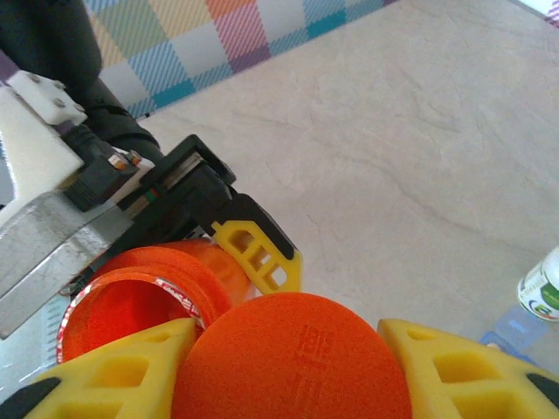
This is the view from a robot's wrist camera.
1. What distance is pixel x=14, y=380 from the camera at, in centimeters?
42.7
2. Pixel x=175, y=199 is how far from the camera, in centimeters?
15.4
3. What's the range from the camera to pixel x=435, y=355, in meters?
0.069
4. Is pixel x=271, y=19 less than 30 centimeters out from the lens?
No
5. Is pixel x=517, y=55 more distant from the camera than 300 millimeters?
Yes
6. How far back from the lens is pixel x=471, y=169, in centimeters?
43.3
